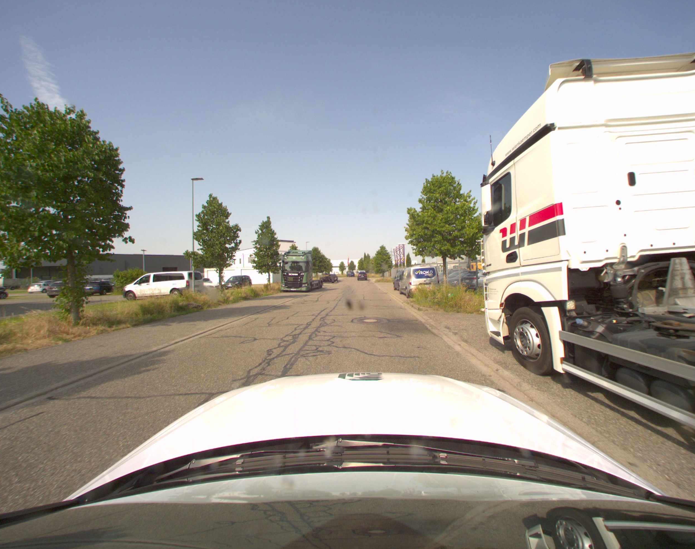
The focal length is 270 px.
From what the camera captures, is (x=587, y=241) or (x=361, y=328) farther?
(x=361, y=328)

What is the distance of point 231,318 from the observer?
10.1 meters

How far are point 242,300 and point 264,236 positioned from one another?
783cm

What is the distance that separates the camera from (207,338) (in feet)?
23.1

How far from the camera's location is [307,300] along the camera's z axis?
16.6m

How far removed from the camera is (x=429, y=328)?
7084 millimetres

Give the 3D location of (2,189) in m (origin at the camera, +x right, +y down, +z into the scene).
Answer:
(-8.65, -2.10, 7.03)

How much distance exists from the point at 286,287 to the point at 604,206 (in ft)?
73.5

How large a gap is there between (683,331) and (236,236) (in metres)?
16.4

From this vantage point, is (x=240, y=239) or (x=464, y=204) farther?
(x=240, y=239)

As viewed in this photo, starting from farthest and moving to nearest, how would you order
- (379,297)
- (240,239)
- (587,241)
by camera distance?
(379,297) → (240,239) → (587,241)

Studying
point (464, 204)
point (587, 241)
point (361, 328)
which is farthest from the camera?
point (464, 204)

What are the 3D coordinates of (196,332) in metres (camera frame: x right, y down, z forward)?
(-4.22, 1.60, 7.69)

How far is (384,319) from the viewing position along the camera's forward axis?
862 cm

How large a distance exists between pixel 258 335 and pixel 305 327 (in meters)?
1.32

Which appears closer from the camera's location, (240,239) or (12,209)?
(12,209)

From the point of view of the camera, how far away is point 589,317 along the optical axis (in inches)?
116

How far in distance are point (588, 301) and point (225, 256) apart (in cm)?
1559

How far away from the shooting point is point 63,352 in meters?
5.83

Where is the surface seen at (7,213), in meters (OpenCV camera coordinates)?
(-7.75, -1.38, 6.38)

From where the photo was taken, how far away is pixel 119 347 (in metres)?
6.22

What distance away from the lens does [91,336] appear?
7.20 meters

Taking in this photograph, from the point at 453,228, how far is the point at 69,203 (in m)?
11.9
